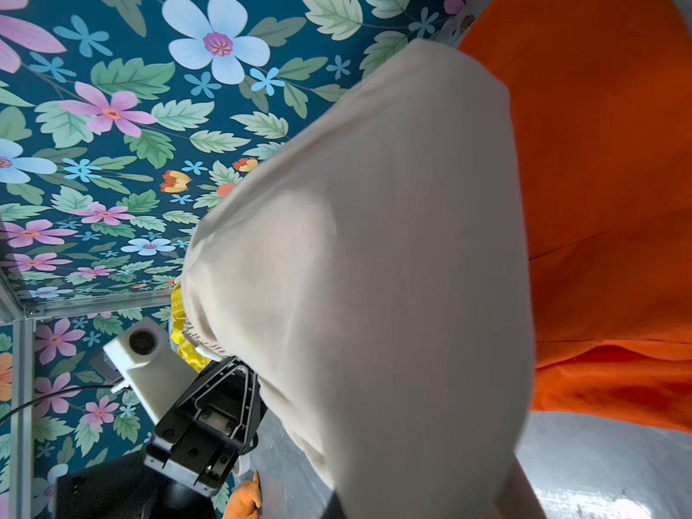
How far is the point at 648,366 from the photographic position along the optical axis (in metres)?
0.165

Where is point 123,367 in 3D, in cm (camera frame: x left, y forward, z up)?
(17.8, 26.4, -8.1)

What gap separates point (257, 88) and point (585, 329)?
15.39 inches

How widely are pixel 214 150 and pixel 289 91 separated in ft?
0.479

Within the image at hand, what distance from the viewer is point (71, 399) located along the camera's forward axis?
82.3 cm

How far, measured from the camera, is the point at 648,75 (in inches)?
5.96

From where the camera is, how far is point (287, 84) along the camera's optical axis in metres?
0.350

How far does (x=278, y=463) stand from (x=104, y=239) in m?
0.532

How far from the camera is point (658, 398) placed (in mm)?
167

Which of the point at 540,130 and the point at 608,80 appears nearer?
the point at 608,80

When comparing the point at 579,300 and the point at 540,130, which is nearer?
the point at 579,300

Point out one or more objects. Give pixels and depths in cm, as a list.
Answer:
- folded orange shorts (623, 180): 16.5 cm

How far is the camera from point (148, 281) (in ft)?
2.820

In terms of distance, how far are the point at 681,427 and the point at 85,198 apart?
70.2 centimetres

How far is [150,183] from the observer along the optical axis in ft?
1.576

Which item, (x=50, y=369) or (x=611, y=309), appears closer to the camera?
(x=611, y=309)

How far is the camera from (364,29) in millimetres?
301

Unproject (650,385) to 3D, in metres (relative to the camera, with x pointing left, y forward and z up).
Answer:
(-0.204, 0.171, -0.080)
